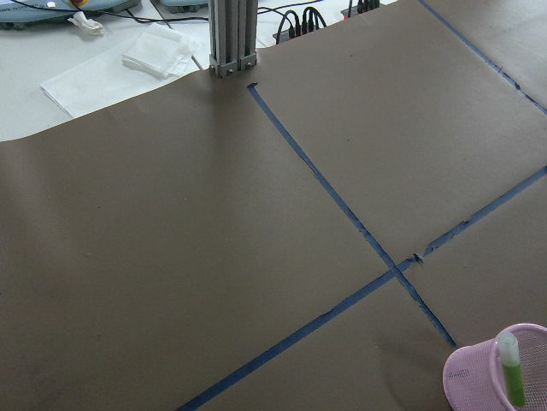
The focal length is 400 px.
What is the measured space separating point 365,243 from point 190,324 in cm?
22.9

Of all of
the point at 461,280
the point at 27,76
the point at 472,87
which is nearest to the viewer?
the point at 461,280

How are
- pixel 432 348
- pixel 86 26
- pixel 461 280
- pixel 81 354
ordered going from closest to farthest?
pixel 81 354, pixel 432 348, pixel 461 280, pixel 86 26

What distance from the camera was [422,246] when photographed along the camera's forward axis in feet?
1.640

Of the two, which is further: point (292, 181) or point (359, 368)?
point (292, 181)

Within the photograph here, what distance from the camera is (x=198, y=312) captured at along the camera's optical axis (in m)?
0.437

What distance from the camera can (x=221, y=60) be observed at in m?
0.571

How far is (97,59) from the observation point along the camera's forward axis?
0.735 meters

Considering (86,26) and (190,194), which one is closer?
(190,194)

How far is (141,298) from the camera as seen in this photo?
438mm

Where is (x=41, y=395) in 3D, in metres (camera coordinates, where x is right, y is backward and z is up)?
(-0.226, -0.385, -0.182)

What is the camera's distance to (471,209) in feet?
1.751

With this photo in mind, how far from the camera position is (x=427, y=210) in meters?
0.527

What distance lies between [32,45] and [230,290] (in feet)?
2.072

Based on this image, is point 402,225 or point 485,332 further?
point 402,225

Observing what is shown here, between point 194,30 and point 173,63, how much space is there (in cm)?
11.0

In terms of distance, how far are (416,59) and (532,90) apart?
197mm

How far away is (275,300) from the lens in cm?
45.0

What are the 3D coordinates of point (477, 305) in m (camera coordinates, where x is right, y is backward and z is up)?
(0.240, -0.469, -0.115)

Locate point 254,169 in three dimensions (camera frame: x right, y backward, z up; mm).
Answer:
(-26, -533, 52)

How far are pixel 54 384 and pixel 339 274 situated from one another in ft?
1.052

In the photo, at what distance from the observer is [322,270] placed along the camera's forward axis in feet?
1.552

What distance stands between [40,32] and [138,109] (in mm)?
375
